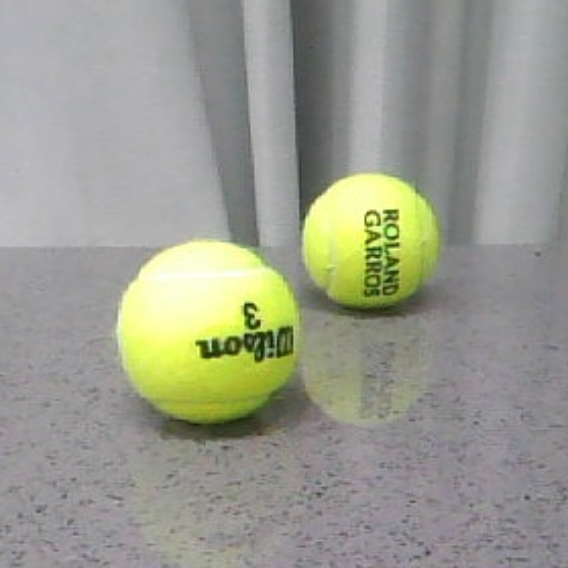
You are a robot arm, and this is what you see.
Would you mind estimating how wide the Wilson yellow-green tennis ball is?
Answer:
I'd put it at 2.6 in.
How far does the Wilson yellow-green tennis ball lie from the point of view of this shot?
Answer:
It's 13.6 in away.
